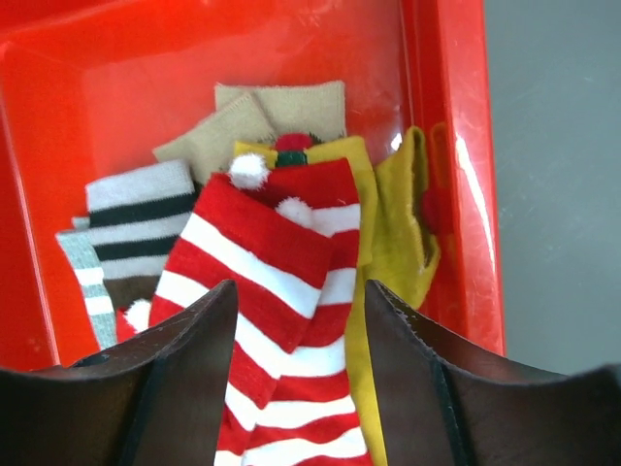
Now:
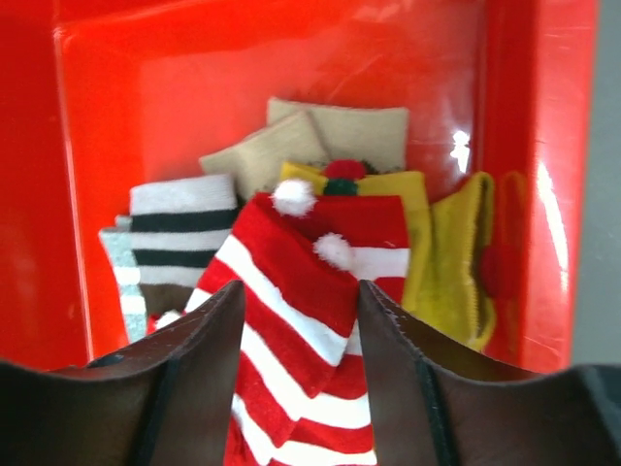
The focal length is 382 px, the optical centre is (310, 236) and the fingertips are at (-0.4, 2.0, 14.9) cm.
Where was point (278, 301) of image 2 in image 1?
[249, 267]
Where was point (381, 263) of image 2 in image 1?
[337, 220]
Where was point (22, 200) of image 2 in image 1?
out of view
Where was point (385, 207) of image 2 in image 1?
[334, 169]
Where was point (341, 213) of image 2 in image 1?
[295, 179]
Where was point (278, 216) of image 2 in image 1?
[238, 190]
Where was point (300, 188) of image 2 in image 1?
[255, 160]
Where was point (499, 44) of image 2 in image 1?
[415, 16]
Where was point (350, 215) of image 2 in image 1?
[304, 180]
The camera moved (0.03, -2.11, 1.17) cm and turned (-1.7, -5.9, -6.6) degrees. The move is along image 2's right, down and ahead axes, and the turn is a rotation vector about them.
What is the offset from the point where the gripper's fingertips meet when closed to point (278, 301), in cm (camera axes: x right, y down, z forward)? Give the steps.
In image 1: (249, 267)
Lens distortion: small
With the camera's turn undone = (249, 267) rotated by (1.7, 5.9, 6.6) degrees = (286, 250)
Shift in y = 250 - 301 = -51 px
Pixels from centre = 250 - 236 = 14 px
Depth = (focal length · move down - pixels from centre · move ahead) / shift = (382 · (-2.11) - 14 · 1.17) / (-51) = (-806.02 - 16.38) / (-51) = -822.4 / (-51) = 16.1 cm
Right of the camera = (x - centre x) · depth / focal length = (278 - 310) · 16.1 / 382 = -1.3 cm
Down from the camera = (y - centre y) · depth / focal length = (301 - 236) · 16.1 / 382 = 2.7 cm
From the fingertips = (right, down, depth) - fingertips = (-1.3, 2.7, 16.1) - (-0.4, 2.0, 14.9) = (-0.9, 0.7, 1.2) cm
Between the fingers? maybe
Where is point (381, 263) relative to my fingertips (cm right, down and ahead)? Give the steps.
In image 1: (337, 220)
Lens distortion: small
With the camera's turn undone = (337, 220) rotated by (1.7, 5.9, 6.6) degrees = (379, 214)
Shift in y = 214 - 263 = -49 px
Pixels from centre = 214 - 236 = -22 px
Depth = (focal length · move down - pixels from centre · move ahead) / shift = (382 · (-2.11) - (-22) · 1.17) / (-49) = (-806.02 - (-25.74)) / (-49) = -780.28 / (-49) = 15.9 cm
Right of the camera = (x - centre x) · depth / focal length = (381 - 310) · 15.9 / 382 = 3.0 cm
Down from the camera = (y - centre y) · depth / focal length = (263 - 236) · 15.9 / 382 = 1.1 cm
From the fingertips = (right, down, depth) - fingertips = (3.0, 1.1, 15.9) - (-0.4, 2.0, 14.9) = (3.4, -0.9, 1.0) cm
Between the fingers? maybe
